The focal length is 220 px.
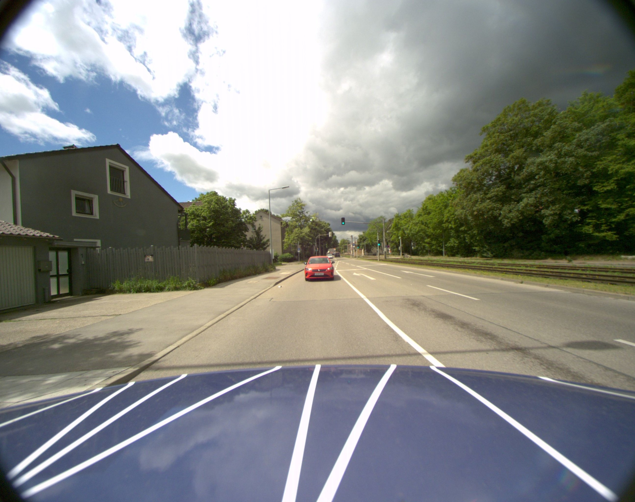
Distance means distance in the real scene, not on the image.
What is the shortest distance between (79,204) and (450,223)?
44033mm

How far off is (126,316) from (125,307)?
172 centimetres

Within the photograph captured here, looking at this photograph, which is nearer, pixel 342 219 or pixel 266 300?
pixel 266 300

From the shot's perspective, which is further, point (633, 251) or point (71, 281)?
point (633, 251)

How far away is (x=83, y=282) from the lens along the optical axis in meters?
9.89

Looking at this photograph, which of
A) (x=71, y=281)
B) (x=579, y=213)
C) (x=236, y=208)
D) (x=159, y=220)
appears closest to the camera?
(x=71, y=281)

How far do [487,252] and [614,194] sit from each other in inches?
508

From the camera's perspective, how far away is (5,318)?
274 inches

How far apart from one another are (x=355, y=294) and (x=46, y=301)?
1177cm

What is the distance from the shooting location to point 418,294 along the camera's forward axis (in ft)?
27.7

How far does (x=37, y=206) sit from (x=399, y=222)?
6077 cm

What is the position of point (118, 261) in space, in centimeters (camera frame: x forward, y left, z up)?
(1005, 902, -37)

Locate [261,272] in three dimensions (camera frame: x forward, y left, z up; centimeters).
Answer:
(1781, 460, -150)

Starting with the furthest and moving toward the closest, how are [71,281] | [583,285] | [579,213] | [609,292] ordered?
[579,213] → [71,281] → [583,285] → [609,292]

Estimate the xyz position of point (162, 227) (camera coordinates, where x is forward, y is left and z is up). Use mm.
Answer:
(17341, 12167, 1983)

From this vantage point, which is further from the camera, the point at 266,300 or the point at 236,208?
the point at 236,208

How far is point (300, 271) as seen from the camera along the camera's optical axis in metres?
21.2

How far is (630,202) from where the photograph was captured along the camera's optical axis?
1716 centimetres

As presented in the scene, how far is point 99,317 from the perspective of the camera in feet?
21.1

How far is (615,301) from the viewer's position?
625cm

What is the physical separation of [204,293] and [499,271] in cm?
1725

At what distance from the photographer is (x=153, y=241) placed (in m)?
16.6

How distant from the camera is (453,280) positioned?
11.7 m
